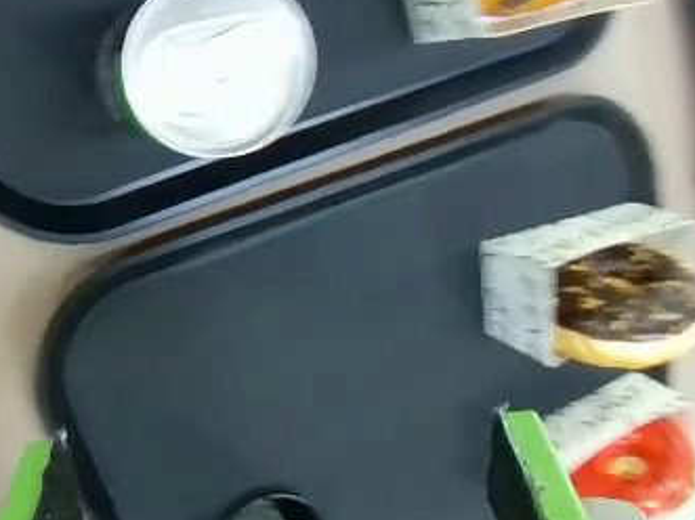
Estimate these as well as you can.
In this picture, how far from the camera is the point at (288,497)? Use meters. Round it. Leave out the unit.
0.37
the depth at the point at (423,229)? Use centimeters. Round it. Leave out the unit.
37
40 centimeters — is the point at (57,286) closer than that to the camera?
yes
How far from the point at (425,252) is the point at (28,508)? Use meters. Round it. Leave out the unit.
0.28
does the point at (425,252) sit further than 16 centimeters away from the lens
yes
